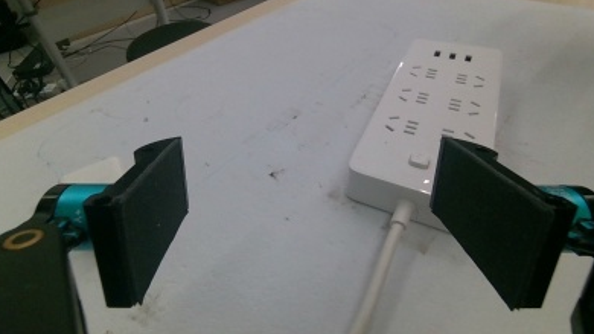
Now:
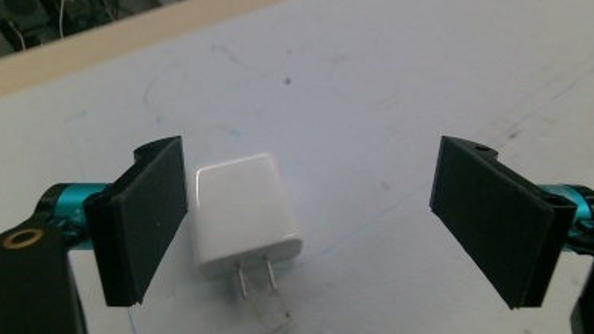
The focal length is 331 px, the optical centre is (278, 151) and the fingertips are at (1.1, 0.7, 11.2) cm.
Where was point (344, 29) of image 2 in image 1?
[189, 80]
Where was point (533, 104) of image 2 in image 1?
[311, 96]
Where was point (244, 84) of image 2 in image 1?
[114, 128]
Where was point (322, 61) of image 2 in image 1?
[171, 103]
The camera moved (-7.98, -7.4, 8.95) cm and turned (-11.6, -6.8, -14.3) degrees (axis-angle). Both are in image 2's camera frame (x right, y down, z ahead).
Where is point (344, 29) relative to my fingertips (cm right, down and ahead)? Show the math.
In image 1: (189, 80)
Lens distortion: small
With the camera's turn undone = (189, 80) rotated by (11.6, 6.8, 14.3) degrees = (255, -8)
Shift in x = 255 - 344 = -89 px
Pixels from centre = 255 - 278 = -23 px
Depth = (focal length · move right - pixels from centre · move ahead) / shift = (331 · (-7.98) - (-23) · 8.95) / (-89) = (-2641.38 - (-205.85)) / (-89) = -2435.53 / (-89) = 27.4 cm
Right of the camera = (x - centre x) · depth / focal length = (344 - 278) · 27.4 / 331 = 5.5 cm
Down from the camera = (y - centre y) · depth / focal length = (29 - 151) · 27.4 / 331 = -10.1 cm
Offset = (right, down, depth) - fingertips = (5.5, -10.1, 27.4) - (1.1, 0.7, 11.2) = (4.4, -10.8, 16.2) cm
Would closing now pinch that exact spot? no
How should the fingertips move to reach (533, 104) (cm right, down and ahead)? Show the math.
In image 1: (311, 96)
Lens distortion: small
With the camera's turn undone = (311, 96) rotated by (11.6, 6.8, 14.3) degrees = (376, 38)
Shift in x = 376 - 533 = -157 px
Pixels from centre = 376 - 278 = 98 px
Depth = (focal length · move right - pixels from centre · move ahead) / shift = (331 · (-7.98) - 98 · 8.95) / (-157) = (-2641.38 - 877.1) / (-157) = -3518.48 / (-157) = 22.4 cm
Right of the camera ≈ 17.5 cm
Down from the camera ≈ -3.2 cm
Offset = (right, down, depth) - fingertips = (17.5, -3.2, 22.4) - (1.1, 0.7, 11.2) = (16.4, -3.9, 11.2) cm
Would closing now pinch that exact spot? no
